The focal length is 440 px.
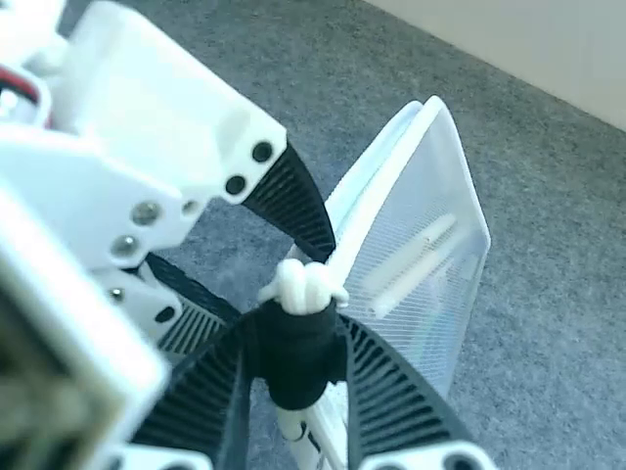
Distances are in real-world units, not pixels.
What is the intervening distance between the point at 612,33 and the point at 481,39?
0.126 meters

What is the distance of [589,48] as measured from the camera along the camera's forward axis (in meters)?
0.436

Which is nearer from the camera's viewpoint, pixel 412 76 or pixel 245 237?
pixel 245 237

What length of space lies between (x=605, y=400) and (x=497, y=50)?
1.214 feet

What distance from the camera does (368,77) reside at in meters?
0.441

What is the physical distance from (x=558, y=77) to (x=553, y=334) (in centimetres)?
30.0

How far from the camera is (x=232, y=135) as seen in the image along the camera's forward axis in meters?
0.108

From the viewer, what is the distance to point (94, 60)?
0.280 ft

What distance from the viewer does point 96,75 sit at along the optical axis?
8.4 centimetres

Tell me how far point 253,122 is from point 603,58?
1.515 feet

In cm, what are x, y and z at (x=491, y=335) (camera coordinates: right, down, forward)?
(11.1, 6.7, 29.5)

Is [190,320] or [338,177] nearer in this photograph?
[190,320]

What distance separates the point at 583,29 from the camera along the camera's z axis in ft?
1.404

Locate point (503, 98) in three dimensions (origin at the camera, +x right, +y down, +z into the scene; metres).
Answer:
(0.188, -0.144, 0.466)

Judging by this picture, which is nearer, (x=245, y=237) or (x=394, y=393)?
(x=394, y=393)

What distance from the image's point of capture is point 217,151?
107 mm

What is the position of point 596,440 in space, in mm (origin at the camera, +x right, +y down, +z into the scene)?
(164, 124, 266)

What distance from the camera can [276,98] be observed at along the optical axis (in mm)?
395

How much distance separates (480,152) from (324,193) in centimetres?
16.4

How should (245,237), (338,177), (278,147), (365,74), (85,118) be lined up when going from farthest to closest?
(365,74)
(338,177)
(245,237)
(278,147)
(85,118)

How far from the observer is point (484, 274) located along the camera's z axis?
32.4 cm

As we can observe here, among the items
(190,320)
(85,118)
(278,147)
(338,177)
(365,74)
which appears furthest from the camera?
(365,74)

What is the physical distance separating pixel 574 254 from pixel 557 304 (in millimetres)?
57
